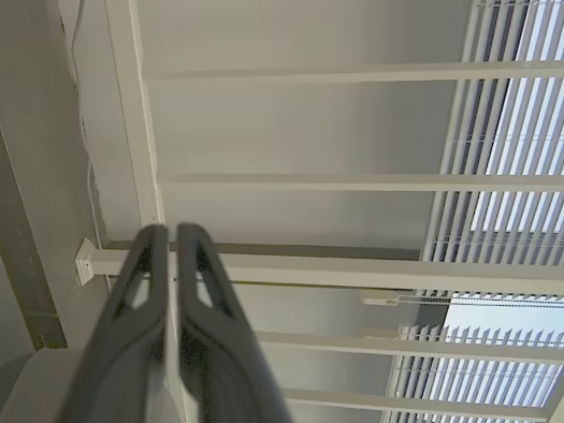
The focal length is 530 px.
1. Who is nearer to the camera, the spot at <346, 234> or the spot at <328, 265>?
The spot at <328, 265>.
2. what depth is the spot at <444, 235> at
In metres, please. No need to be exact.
1.05 meters.
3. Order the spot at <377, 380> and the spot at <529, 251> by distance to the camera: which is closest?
The spot at <529, 251>.
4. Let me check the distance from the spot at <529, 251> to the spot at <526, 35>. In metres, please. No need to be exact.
0.40 meters.
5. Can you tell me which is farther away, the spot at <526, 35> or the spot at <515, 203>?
The spot at <515, 203>.
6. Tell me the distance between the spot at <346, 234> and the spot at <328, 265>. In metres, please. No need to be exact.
0.20 meters.
